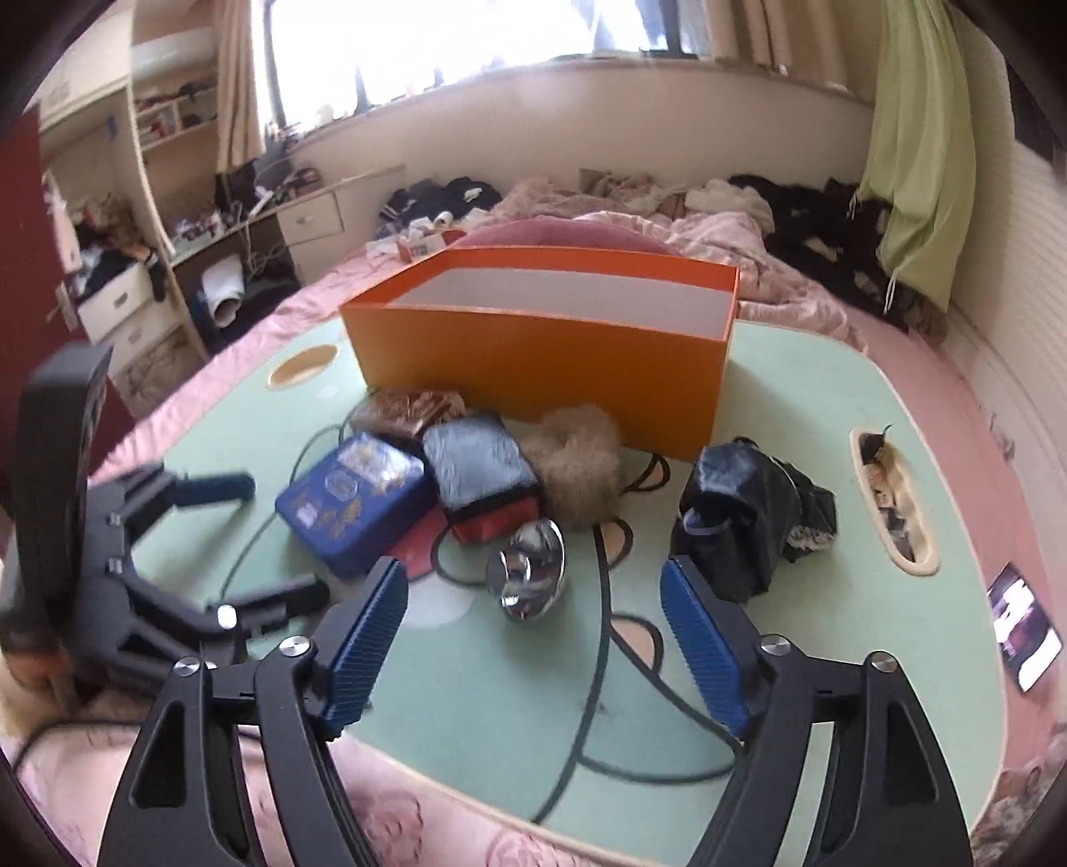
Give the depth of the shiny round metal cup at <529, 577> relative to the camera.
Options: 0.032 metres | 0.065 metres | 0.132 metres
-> 0.132 metres
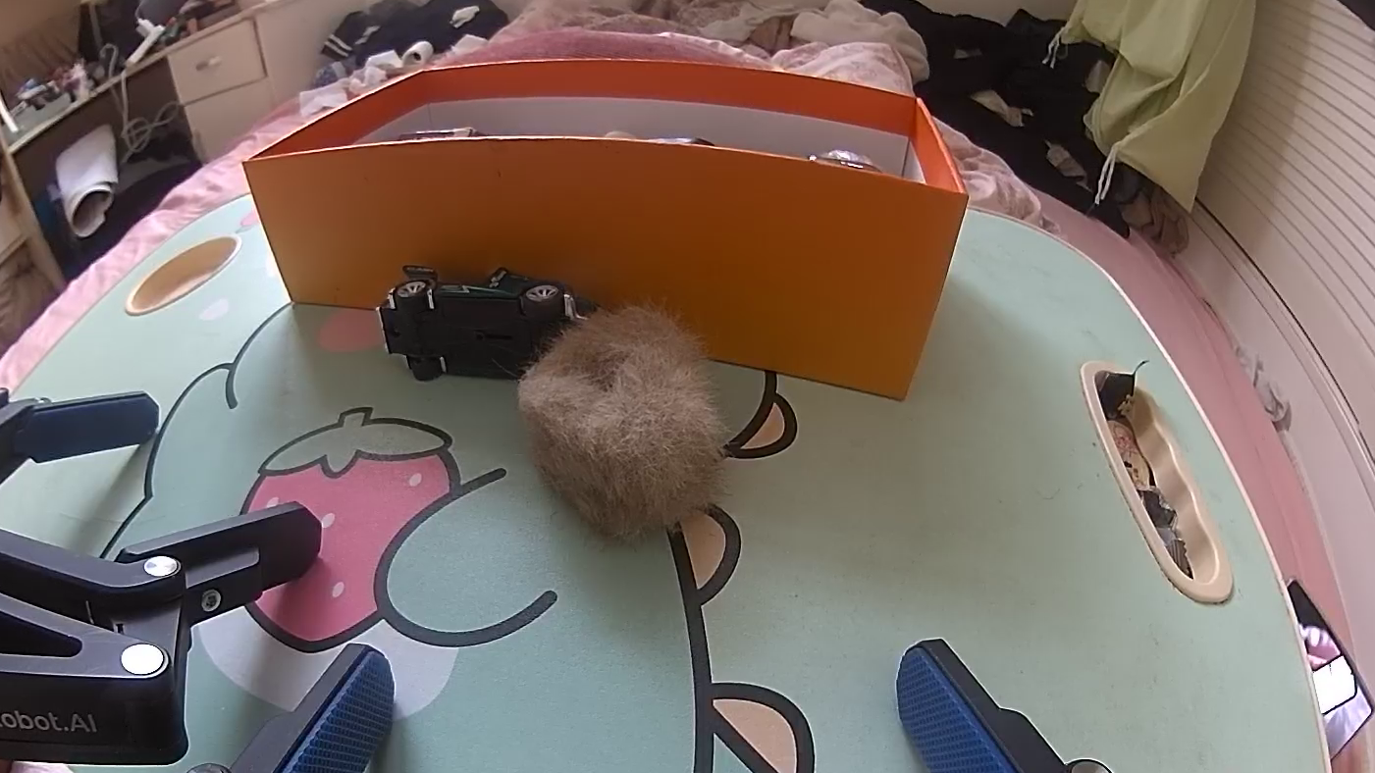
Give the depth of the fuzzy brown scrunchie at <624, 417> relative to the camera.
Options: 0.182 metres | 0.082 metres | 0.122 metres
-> 0.122 metres
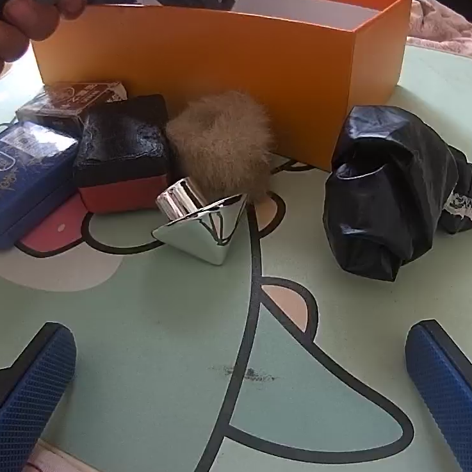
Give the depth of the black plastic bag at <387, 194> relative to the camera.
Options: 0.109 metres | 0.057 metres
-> 0.109 metres
